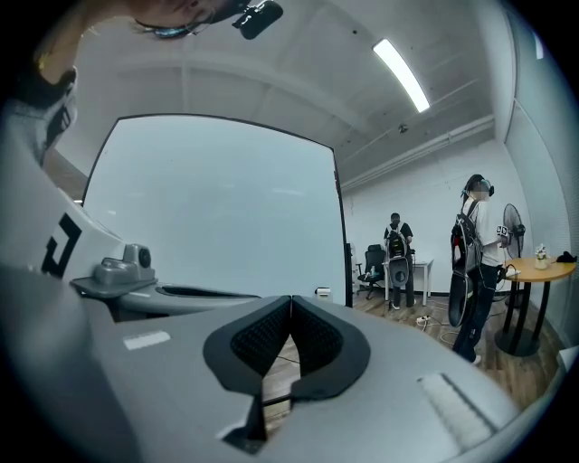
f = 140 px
1. From the camera, how far is the point at (415, 204) in meters? Roughly is fine.
2.4 m
2. From the camera, how far is the point at (347, 165) in meters? Roughly is fine.
3.5 m
3. From the camera, how far is the point at (416, 251) in meters? Roughly is fine.
2.4 m
4. From the camera, how far is the point at (307, 127) in meters? Roughly is fine.
2.5 m
5. From the camera, how far is the point at (363, 268) in meters? Roughly is fine.
3.6 m
6. Is the camera closer to the point at (221, 318) than to the point at (275, 337)? Yes or no?
yes
7. Please estimate how far the point at (275, 337) lies from the point at (347, 165). Answer in meters. Roughly is fine.
4.2 m
